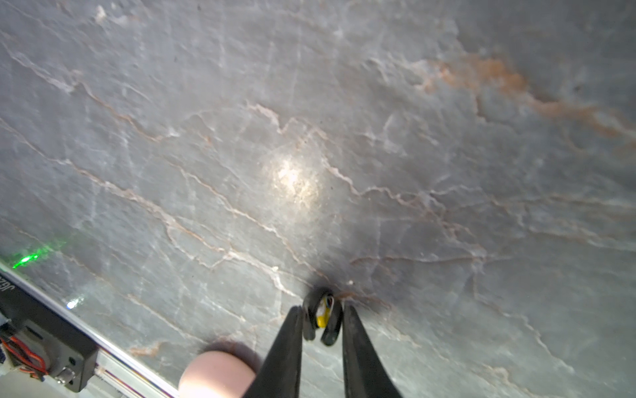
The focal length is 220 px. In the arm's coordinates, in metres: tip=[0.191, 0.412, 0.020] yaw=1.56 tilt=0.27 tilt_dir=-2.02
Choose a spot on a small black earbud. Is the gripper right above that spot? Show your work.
Small black earbud: pixel (323, 312)
Spot straight below the gripper: (319, 318)
Error right in the image ≈ 0.002 m
Error up in the image ≈ 0.003 m
Image right, in the arm's axes = (cos(yaw), sin(yaw)) = (cos(1.56), sin(1.56)) = (0.011, 1.000)
Image up, in the arm's axes = (-sin(yaw), cos(yaw)) = (-1.000, 0.011)
Move = error right · image right + error up · image up = 0.002 · (0.011, 1.000) + 0.003 · (-1.000, 0.011) = (-0.003, 0.002) m
Target = tip + move = (0.191, 0.412) + (-0.003, 0.002) = (0.188, 0.414) m
Distance to move = √((-0.003)² + 0.002²) = 0.004 m
Lined up (within 0.02 m)? 0.004 < 0.02, so yes
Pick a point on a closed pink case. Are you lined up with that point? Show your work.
Closed pink case: pixel (217, 374)
Spot straight below the gripper: (319, 318)
Error right in the image ≈ -0.054 m
Error up in the image ≈ -0.046 m
Image right, in the arm's axes = (cos(yaw), sin(yaw)) = (cos(1.56), sin(1.56)) = (0.011, 1.000)
Image up, in the arm's axes = (-sin(yaw), cos(yaw)) = (-1.000, 0.011)
Move = error right · image right + error up · image up = -0.054 · (0.011, 1.000) + (-0.046) · (-1.000, 0.011) = (0.045, -0.055) m
Target = tip + move = (0.191, 0.412) + (0.045, -0.055) = (0.236, 0.357) m
Distance to move = √(0.045² + (-0.055)²) = 0.071 m
Lined up (within 0.02 m)? 0.071 ≥ 0.02, so no
